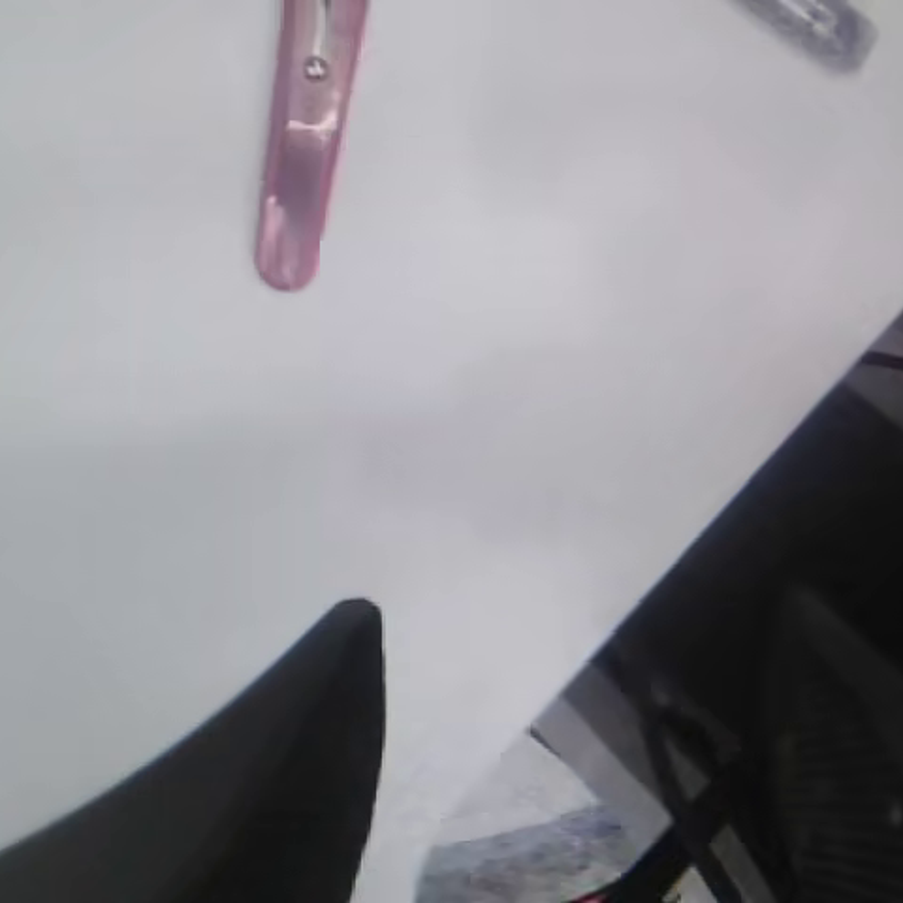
In the wrist cam, what up/down offset separates the end effector's pointing axis from the pink scissors near (320, 29) (cm)? Tell me briefly.
Answer:
8.0 cm up relative to the gripper axis.
how much further forward from the gripper tips to the pink scissors near (320, 29)
Answer in cm. Tell me briefly.
Answer:
13.7 cm or so.
Figure out whether the pink scissors near (320, 29) lies left or right of the hand. Tell me briefly.
Answer:
Going by the photo, left.
